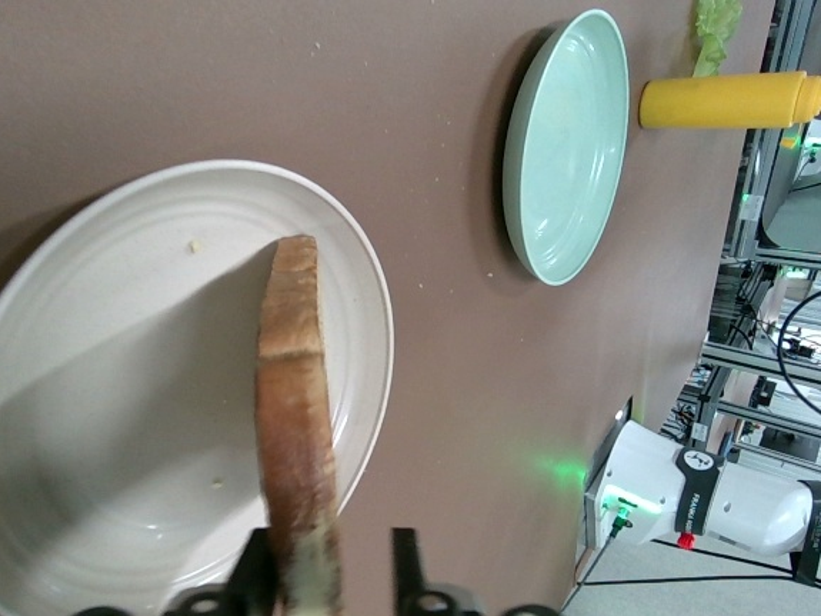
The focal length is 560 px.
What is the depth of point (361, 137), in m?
0.280
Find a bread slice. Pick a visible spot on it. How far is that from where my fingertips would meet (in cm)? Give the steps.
Where the fingertips would meet: at (334, 558), depth: about 16.4 cm
Bread slice: at (293, 396), depth: about 15.3 cm
Forward = object depth - fingertip depth = 15.3 - 16.4 = -1.1 cm
Right of the fingertips: about -1.1 cm
Down from the fingertips: about -4.9 cm
Distance = sqrt(forward^2 + right^2 + down^2) = sqrt((-1.1)^2 + (-1.1)^2 + (-4.9)^2) = 5.1 cm
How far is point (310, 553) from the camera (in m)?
0.144
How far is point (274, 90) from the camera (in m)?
0.235
